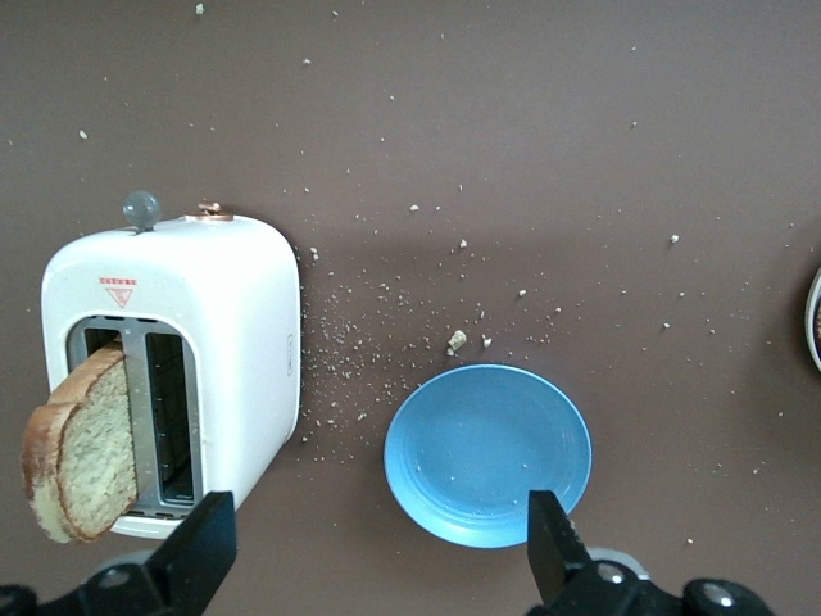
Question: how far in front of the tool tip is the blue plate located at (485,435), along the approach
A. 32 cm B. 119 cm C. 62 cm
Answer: A

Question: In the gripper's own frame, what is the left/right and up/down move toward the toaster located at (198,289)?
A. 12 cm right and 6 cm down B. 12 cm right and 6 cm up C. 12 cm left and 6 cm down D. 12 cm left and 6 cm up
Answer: D

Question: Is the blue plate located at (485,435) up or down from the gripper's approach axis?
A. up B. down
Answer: B

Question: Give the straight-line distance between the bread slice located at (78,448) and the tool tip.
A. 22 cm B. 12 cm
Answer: A

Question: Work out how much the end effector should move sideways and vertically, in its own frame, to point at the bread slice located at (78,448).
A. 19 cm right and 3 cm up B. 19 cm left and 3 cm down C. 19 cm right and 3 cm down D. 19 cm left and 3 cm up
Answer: B

